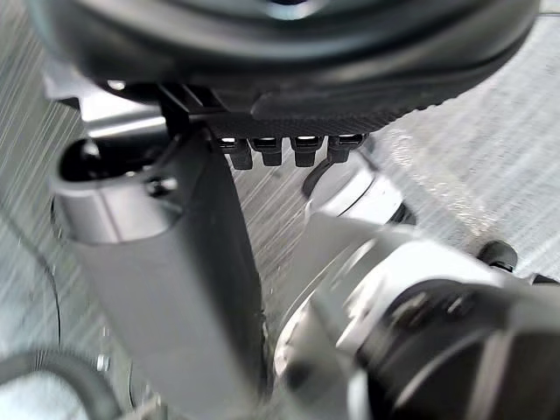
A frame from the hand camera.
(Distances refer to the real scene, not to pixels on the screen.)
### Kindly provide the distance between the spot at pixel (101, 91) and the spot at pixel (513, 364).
11.1cm

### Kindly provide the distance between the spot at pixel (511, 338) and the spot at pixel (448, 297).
2.4cm

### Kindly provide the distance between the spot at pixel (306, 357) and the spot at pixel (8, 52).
120.7cm

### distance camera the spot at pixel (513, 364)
6.6cm

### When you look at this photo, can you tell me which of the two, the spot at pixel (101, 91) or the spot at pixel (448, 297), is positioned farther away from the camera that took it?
The spot at pixel (448, 297)

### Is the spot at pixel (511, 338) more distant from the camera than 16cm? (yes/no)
No

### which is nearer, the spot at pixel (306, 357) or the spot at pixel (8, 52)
The spot at pixel (306, 357)

